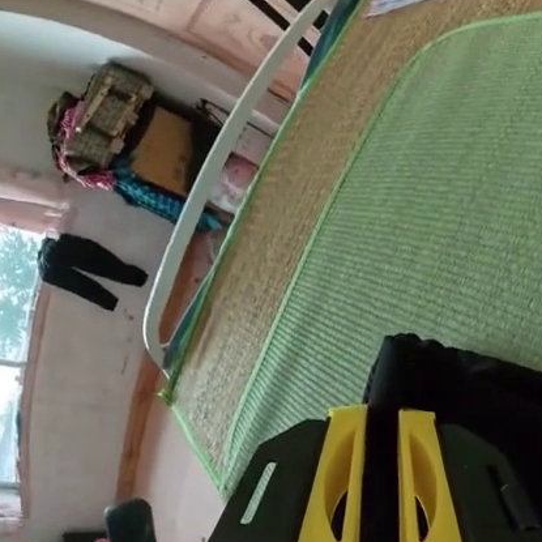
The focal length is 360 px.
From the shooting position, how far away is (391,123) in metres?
0.464

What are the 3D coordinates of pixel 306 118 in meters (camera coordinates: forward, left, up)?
(0.702, -0.051, 0.294)

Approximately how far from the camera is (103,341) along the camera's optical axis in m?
3.396

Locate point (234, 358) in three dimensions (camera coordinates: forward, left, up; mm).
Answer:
(524, 55, -122)

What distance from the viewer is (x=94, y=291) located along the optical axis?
327.8 cm

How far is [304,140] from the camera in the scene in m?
0.656

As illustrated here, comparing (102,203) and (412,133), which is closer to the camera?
(412,133)

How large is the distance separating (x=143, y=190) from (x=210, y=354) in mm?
2324

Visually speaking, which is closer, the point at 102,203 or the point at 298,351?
the point at 298,351

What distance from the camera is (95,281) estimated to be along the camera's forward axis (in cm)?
328.0

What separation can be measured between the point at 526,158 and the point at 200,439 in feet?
1.747

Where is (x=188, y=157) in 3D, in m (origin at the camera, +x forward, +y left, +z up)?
(2.601, 0.578, 0.801)

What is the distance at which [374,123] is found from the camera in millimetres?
498

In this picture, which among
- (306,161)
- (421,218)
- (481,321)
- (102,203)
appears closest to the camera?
(481,321)

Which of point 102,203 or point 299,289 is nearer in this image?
point 299,289

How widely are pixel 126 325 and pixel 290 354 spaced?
11.098 feet

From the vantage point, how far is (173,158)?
8.347ft

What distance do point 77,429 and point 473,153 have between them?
4.016m

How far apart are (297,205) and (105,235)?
304.3 cm

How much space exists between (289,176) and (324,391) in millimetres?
400

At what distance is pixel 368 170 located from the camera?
0.456m

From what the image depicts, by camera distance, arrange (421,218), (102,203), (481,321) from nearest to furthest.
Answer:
1. (481,321)
2. (421,218)
3. (102,203)

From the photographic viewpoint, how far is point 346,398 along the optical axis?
1.054 feet
